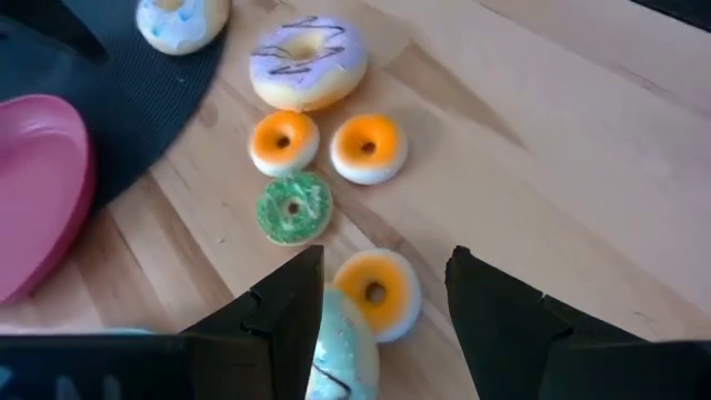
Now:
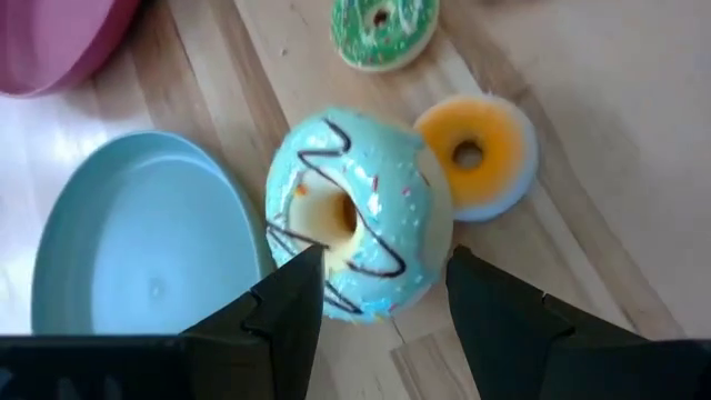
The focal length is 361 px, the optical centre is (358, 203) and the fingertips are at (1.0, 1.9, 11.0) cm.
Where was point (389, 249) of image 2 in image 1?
[336, 380]
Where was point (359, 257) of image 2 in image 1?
[317, 393]
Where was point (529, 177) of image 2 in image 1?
[419, 299]
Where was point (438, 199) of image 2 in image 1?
[361, 332]
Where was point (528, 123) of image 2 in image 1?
[408, 263]
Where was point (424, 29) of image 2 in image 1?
[325, 213]
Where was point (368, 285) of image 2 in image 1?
out of view
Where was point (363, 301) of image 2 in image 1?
out of view
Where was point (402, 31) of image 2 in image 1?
[311, 217]
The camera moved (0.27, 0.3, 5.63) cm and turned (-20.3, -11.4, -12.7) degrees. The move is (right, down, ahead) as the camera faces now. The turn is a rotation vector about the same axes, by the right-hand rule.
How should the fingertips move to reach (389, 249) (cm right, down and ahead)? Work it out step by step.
In image 1: (336, 380)
Lens distortion: small, but the point shifts too little to triangulate reliably
Depth by eye ≈ 11.1 cm
Right of the camera = (x - centre x) × depth / focal length = (389 - 358) × 11.1 / 361 = 1.0 cm
Down from the camera = (y - centre y) × depth / focal length = (249 - 203) × 11.1 / 361 = 1.4 cm
Offset = (right, down, depth) - fingertips = (1.0, 1.4, 11.1) - (1.0, 1.9, 11.0) = (0.0, -0.5, 0.1) cm
Between the fingers? yes
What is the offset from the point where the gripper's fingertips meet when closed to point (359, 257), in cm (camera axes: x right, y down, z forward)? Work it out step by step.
In image 1: (317, 393)
Lens distortion: small, but the point shifts too little to triangulate reliably
Depth by eye ≈ 11.7 cm
Right of the camera = (x - centre x) × depth / focal length = (359 - 358) × 11.7 / 361 = 0.0 cm
Down from the camera = (y - centre y) × depth / focal length = (257 - 203) × 11.7 / 361 = 1.8 cm
Offset = (right, down, depth) - fingertips = (0.0, 1.8, 11.7) - (1.0, 1.9, 11.0) = (-1.0, -0.1, 0.7) cm
Between the fingers? maybe
